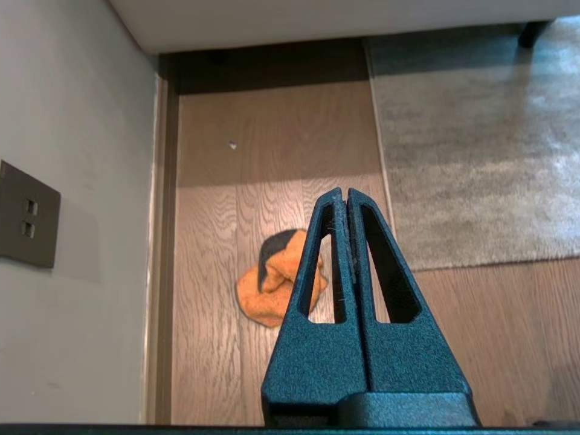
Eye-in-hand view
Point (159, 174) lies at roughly 72 cm from the camera.
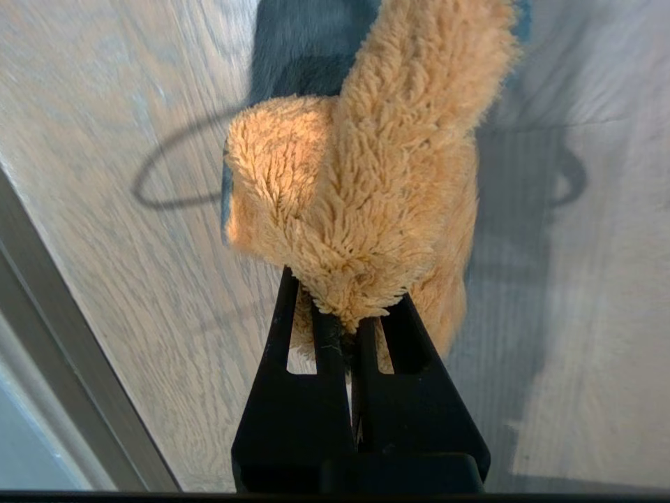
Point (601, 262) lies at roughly 28 cm from the camera.
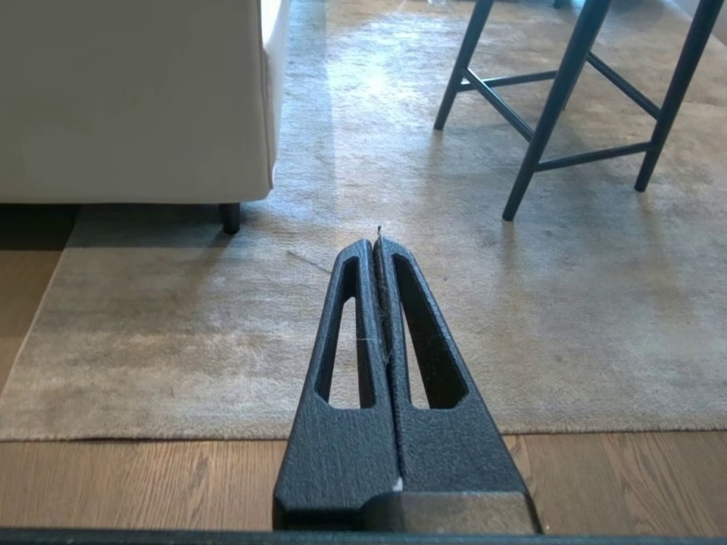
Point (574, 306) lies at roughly 98 cm from the camera.
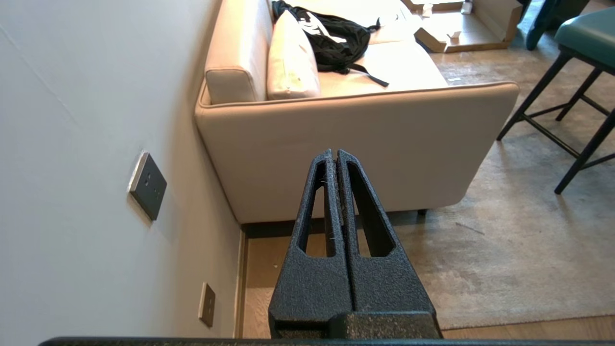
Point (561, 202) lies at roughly 133 cm from the camera.
